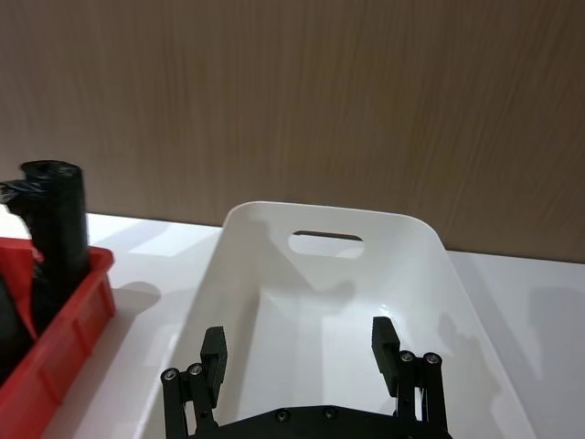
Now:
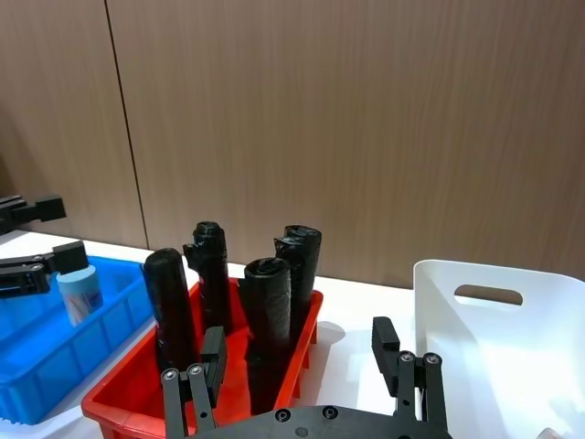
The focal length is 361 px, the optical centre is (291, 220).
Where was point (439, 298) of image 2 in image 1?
[271, 249]
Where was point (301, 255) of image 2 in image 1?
[47, 207]
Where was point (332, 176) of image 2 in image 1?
[142, 85]
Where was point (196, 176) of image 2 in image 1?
out of view
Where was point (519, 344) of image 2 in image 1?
[361, 295]
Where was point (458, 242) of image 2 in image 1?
[308, 175]
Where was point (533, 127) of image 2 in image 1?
[391, 23]
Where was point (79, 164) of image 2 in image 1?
out of view
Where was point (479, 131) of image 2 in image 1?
[327, 25]
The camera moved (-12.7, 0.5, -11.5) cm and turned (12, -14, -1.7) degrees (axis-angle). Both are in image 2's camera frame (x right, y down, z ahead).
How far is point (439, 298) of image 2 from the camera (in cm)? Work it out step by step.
Match in image 1: (271, 249)
Lens distortion: small
With the camera's turn undone = (271, 249) rotated by (-12, 14, 1.7) degrees = (359, 330)
Parallax in x = 359 - 439 = -80 px
Pixels from centre = 359 - 291 = 68 px
Depth = (focal length * move right - pixels from centre * move ahead) / parallax = (361 * (-12.7) - 68 * (-11.5)) / (-80) = (-4584.7 - (-782)) / (-80) = -3802.7 / (-80) = 47.5 cm
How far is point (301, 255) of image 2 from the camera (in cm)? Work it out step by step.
Match in image 1: (47, 207)
Lens distortion: small
With the camera's turn undone = (47, 207) rotated by (-12, 14, 1.7) degrees = (157, 275)
Parallax in x = 157 - 301 = -144 px
Pixels from centre = 157 - 291 = -134 px
Depth = (focal length * move right - pixels from centre * move ahead) / parallax = (361 * (-12.7) - (-134) * (-11.5)) / (-144) = (-4584.7 - 1541) / (-144) = -6125.7 / (-144) = 42.5 cm
